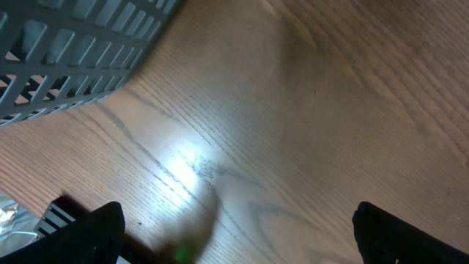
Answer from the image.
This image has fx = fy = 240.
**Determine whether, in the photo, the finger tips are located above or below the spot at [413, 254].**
above

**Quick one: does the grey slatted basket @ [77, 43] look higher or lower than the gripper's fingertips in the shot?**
higher

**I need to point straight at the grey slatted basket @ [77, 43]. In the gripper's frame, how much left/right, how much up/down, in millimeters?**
111 millimetres to the left, 55 millimetres up

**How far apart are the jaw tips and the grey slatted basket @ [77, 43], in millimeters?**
163 millimetres

